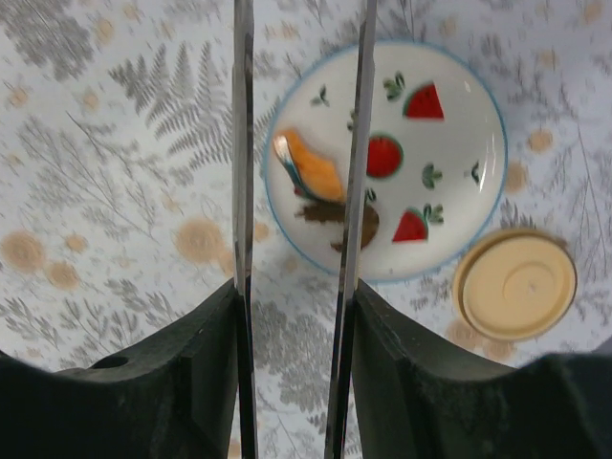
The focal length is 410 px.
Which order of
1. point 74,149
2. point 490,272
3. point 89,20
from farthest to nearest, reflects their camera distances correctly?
point 490,272, point 74,149, point 89,20

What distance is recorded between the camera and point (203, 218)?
15.04 inches

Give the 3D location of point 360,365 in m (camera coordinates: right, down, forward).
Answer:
(0.014, 0.036, 0.109)

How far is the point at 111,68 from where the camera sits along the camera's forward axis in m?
0.344

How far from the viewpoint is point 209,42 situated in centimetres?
34.0

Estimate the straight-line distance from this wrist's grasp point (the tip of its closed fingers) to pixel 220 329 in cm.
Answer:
5.4

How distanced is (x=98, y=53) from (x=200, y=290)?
0.227 m

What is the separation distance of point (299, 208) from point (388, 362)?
297 millimetres

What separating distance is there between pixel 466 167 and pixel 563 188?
98 millimetres

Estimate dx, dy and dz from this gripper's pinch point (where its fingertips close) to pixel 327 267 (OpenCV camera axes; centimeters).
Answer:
(2.3, 1.5, 23.0)

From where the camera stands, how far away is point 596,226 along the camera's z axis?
15.36 inches

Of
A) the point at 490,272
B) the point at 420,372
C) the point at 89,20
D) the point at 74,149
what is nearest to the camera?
the point at 420,372

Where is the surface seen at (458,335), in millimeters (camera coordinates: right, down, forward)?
(154, 107, 420)

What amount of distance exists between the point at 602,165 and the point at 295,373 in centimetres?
35.1

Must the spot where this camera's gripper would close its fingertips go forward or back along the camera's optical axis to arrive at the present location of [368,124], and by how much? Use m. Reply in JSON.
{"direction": "forward", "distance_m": 0.200}

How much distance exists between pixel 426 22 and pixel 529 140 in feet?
0.448

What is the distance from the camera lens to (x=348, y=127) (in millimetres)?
355

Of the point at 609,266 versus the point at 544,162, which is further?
the point at 609,266

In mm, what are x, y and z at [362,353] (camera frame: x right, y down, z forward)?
(14, 31, 104)

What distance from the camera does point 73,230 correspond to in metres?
0.383

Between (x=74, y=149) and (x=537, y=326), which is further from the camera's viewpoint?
(x=537, y=326)

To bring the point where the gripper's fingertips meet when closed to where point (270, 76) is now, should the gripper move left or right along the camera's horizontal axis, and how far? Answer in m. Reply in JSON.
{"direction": "left", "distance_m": 0.026}

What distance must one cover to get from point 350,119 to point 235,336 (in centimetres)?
26.9

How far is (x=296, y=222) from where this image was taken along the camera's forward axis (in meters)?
0.372

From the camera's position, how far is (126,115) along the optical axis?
35.5cm

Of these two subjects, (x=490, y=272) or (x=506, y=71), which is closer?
(x=506, y=71)

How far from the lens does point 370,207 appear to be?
0.371 metres
